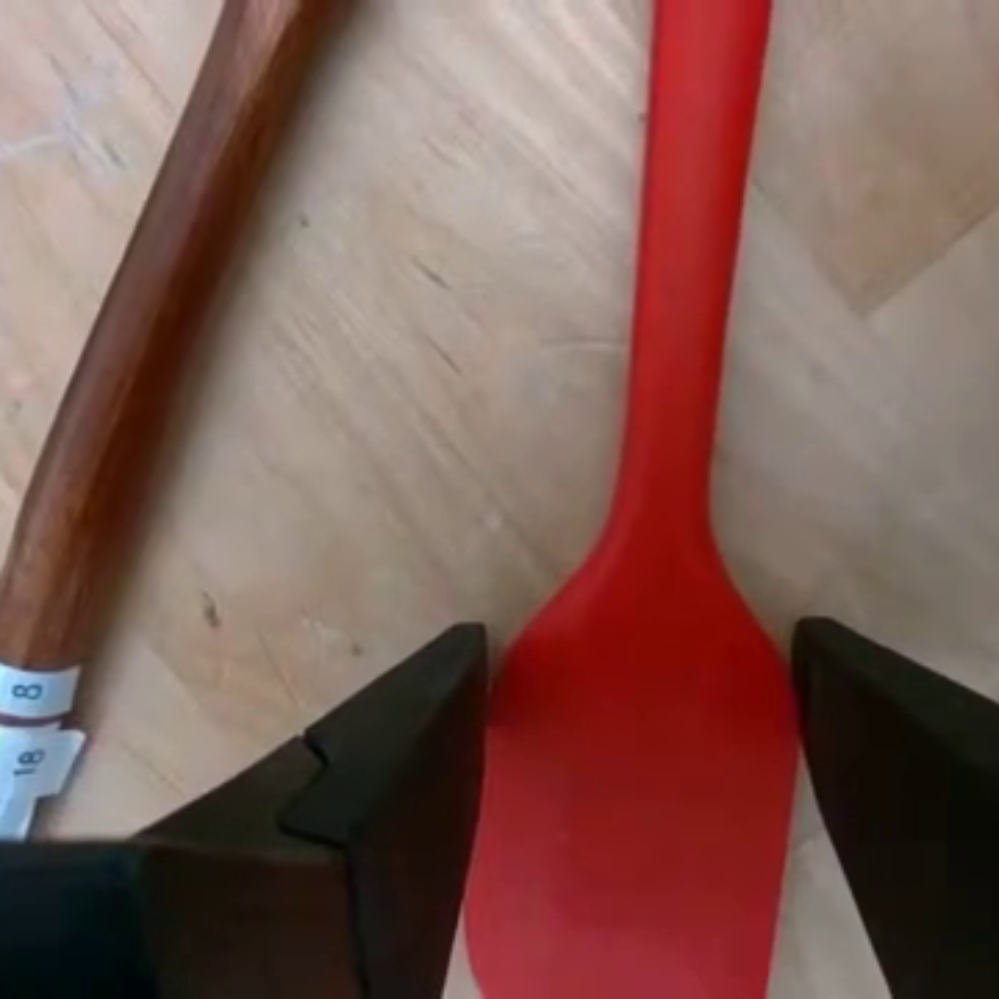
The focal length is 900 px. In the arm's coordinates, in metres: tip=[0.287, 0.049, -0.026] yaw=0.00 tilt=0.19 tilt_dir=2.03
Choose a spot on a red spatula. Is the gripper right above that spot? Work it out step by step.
Red spatula: at (636, 692)
Going straight down, the gripper lands at: (637, 661)
Error right in the picture ≈ -0.001 m
Error up in the picture ≈ 0.000 m
Picture right, in the arm's axes = (cos(yaw), sin(yaw)) = (cos(0.00), sin(0.00)) = (1.000, 0.000)
Picture up, in the arm's axes = (-sin(yaw), cos(yaw)) = (0.000, 1.000)
Move = error right × picture right + error up × picture up = -0.001 × (1.000, 0.000) + 0.000 × (0.000, 1.000) = (-0.001, 0.000) m
Goal = tip + move = (0.287, 0.049) + (-0.001, 0.000) = (0.286, 0.049) m
Length of the move = √((-0.001)² + 0.000²) = 0.001 m
Lined up (within 0.02 m)? 0.001 < 0.02, so yes
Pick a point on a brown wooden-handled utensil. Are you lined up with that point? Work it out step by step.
Brown wooden-handled utensil: at (115, 417)
Going straight down, the gripper lands at: (637, 661)
Error right in the picture ≈ -0.056 m
Error up in the picture ≈ 0.031 m
Picture right, in the arm's axes = (cos(yaw), sin(yaw)) = (cos(0.00), sin(0.00)) = (1.000, 0.000)
Picture up, in the arm's axes = (-sin(yaw), cos(yaw)) = (0.000, 1.000)
Move = error right × picture right + error up × picture up = -0.056 × (1.000, 0.000) + 0.031 × (0.000, 1.000) = (-0.056, 0.031) m
Goal = tip + move = (0.287, 0.049) + (-0.056, 0.031) = (0.231, 0.080) m
Length of the move = √((-0.056)² + 0.031²) = 0.064 m
Lined up (within 0.02 m)? 0.064 ≥ 0.02, so no
